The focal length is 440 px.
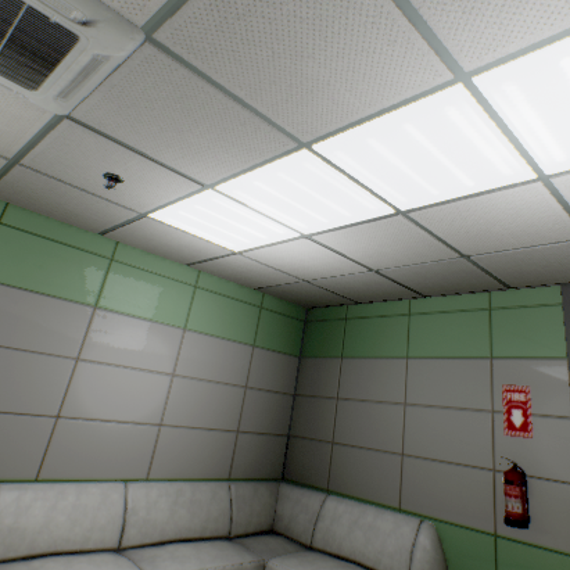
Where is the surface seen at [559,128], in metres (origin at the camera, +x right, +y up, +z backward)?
(1.35, 0.76, -1.95)

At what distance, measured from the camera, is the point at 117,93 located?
2.34 meters

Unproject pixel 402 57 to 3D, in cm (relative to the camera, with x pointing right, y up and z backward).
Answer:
(50, 96, -172)

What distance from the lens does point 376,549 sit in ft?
14.8

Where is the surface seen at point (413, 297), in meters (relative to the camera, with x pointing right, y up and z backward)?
(1.57, -0.13, -5.25)

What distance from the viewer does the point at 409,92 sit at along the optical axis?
1909mm

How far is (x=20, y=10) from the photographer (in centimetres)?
182

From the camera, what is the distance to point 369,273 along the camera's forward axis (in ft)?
15.1

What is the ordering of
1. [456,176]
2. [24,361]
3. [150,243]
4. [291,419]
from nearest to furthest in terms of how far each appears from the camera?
[456,176] → [24,361] → [150,243] → [291,419]

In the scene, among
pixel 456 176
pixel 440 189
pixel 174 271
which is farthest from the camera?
pixel 174 271

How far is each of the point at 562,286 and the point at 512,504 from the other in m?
1.95

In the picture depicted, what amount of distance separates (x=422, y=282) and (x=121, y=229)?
10.0ft

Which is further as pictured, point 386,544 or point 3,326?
point 386,544

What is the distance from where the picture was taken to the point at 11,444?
4.22 meters

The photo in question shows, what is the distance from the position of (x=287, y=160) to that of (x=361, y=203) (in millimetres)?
685

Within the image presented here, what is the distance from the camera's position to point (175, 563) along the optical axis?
167 inches

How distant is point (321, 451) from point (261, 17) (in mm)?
5118

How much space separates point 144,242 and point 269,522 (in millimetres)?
3460

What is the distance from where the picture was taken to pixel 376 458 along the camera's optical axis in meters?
5.12

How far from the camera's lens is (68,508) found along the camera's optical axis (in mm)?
4269

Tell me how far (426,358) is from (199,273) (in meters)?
2.81

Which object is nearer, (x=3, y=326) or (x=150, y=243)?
(x=3, y=326)

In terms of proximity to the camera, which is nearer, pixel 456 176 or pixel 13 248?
pixel 456 176
